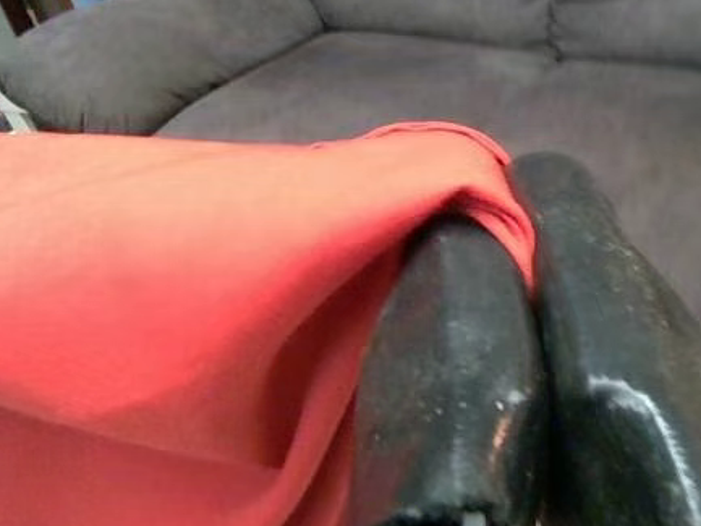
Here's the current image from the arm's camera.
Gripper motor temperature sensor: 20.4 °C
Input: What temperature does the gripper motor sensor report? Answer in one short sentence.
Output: The gripper motor sensor reports 20.4 °C.
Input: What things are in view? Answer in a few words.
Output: Red cloth, grey couch, black gripper fingers
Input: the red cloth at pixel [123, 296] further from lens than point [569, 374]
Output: Yes.
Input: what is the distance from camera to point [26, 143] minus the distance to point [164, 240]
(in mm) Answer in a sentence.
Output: Point [26, 143] is farther by 58 millimeters.
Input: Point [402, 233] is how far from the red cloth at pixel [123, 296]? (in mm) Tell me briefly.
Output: 33 millimeters or so.
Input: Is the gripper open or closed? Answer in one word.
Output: Closed
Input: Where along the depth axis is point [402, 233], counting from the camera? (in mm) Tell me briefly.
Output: Roughly 70 millimeters.
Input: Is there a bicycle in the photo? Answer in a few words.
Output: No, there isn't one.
